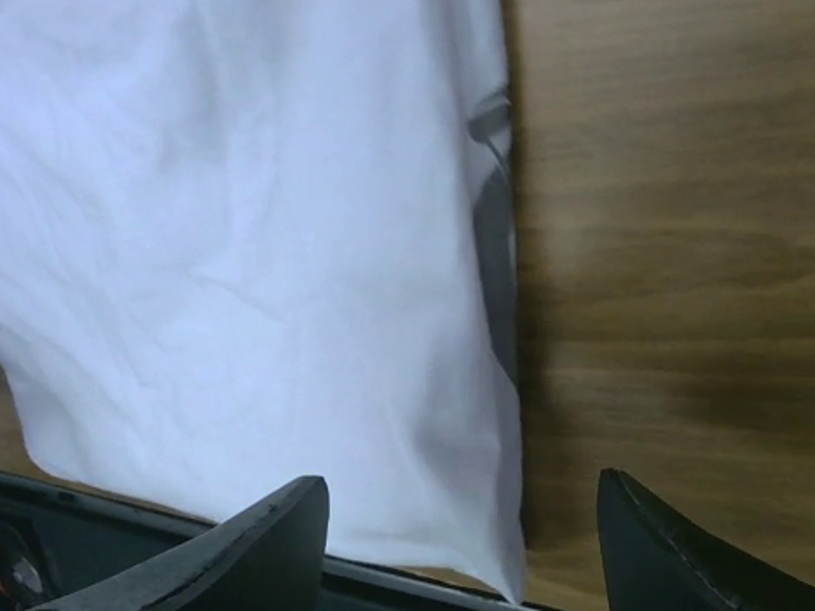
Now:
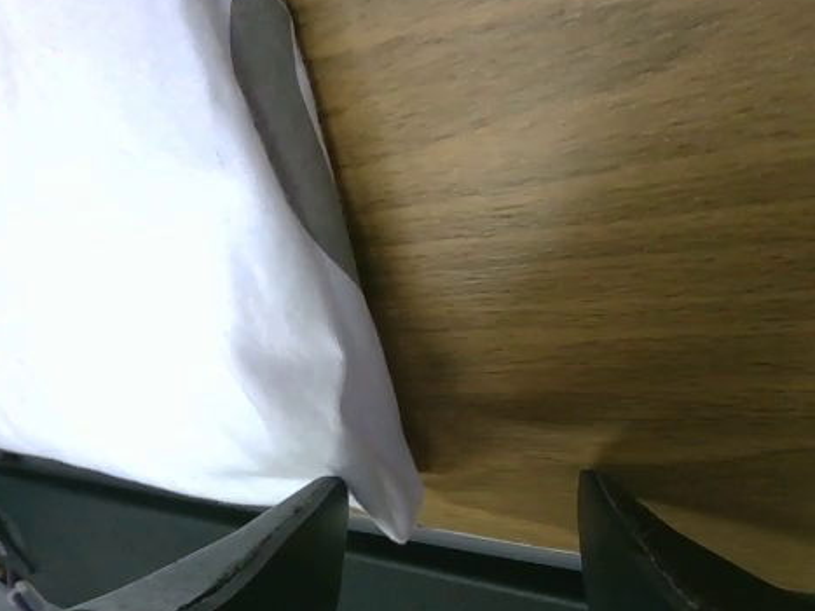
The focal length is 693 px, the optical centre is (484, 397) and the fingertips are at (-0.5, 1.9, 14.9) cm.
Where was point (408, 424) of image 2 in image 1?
[520, 507]
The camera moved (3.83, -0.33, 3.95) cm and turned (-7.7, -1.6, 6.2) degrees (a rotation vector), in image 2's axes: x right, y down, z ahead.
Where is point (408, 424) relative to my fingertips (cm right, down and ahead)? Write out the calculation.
Same point in image 1: (520, 507)
Lens distortion: small
With the camera's turn undone = (520, 507) rotated by (7.7, 1.6, -6.2) degrees = (545, 408)
Parallax in x = 545 - 408 = 137 px
Pixels from centre = 545 - 484 = 61 px
Depth = (focal length * move right - pixels from centre * move ahead) / parallax = (693 * 3.83 - 61 * 3.95) / 137 = (2654.19 - 240.95) / 137 = 2413.24 / 137 = 17.6 cm
Right of the camera = (x - centre x) * depth / focal length = (408 - 484) * 17.6 / 693 = -1.9 cm
Down from the camera = (y - centre y) * depth / focal length = (424 - 397) * 17.6 / 693 = 0.7 cm
From the fingertips = (right, down, depth) - fingertips = (-1.9, 0.7, 17.6) - (-0.5, 1.9, 14.9) = (-1.4, -1.2, 2.7) cm
Between the fingers? no
